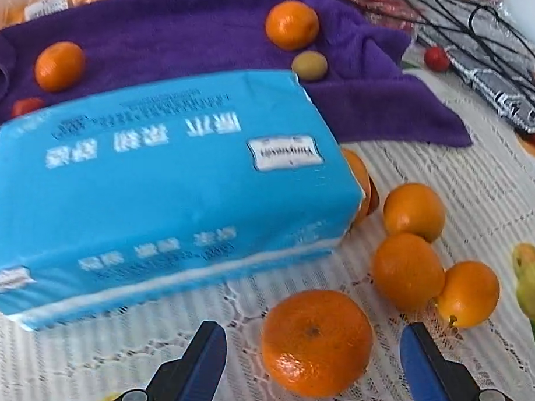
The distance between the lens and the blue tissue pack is four inches.
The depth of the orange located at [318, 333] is five inches.
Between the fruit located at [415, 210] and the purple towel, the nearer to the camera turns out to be the fruit.
